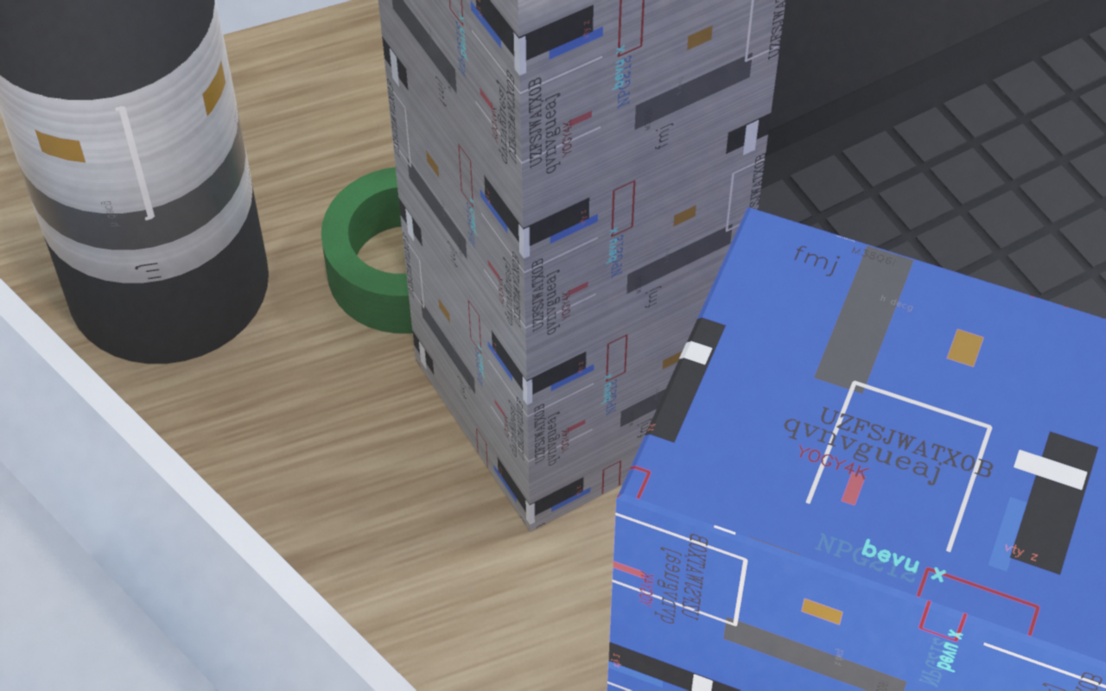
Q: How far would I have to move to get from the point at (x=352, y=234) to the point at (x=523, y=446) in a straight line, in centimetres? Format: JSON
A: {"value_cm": 11.0}
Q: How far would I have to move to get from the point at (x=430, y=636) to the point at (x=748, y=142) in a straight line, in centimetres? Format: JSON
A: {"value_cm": 16.3}
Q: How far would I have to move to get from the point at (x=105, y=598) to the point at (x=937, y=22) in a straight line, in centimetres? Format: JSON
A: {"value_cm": 30.0}
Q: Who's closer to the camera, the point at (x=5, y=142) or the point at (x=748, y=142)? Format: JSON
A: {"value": "point at (x=748, y=142)"}
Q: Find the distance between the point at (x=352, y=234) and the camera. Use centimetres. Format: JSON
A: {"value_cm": 59.6}
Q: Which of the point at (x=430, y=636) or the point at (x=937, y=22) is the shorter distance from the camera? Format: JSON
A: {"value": "point at (x=430, y=636)"}
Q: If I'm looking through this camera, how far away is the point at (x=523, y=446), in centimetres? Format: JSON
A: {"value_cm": 51.9}
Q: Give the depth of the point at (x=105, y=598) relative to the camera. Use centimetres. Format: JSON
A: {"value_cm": 53.8}
